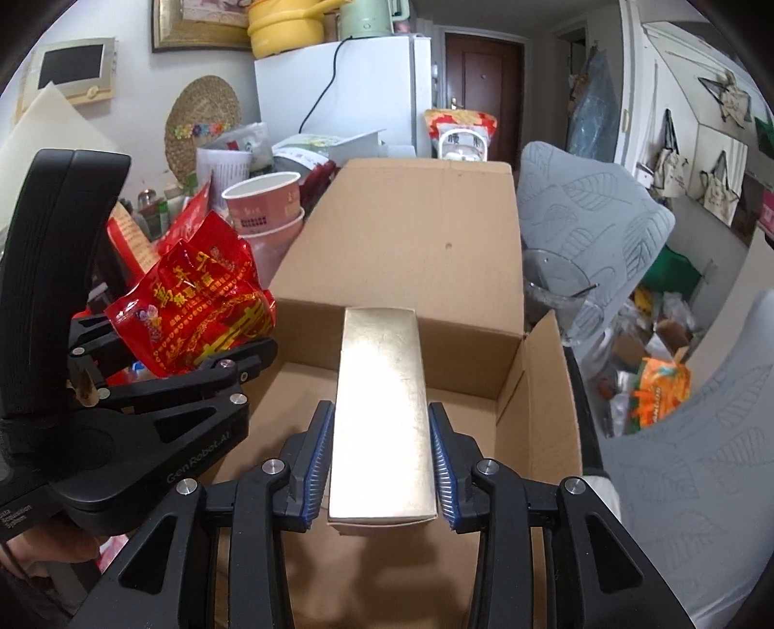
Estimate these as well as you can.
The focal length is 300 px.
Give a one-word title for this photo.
Packing
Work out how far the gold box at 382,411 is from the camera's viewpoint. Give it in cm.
11 cm.
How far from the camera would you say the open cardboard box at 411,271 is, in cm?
25 cm.
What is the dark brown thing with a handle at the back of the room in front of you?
A door
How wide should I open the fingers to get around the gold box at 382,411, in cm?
3 cm.
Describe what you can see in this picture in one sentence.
A black gripper holds a shiny gold box over an open cardboard box, while another gripper on the left holds a red packet in a cluttered room.
